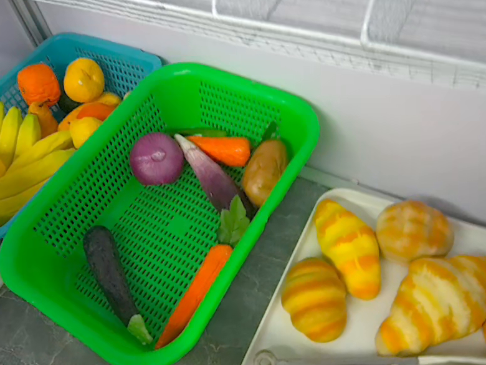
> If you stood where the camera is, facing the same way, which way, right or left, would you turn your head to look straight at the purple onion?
Left
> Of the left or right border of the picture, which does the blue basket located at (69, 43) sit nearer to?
Left
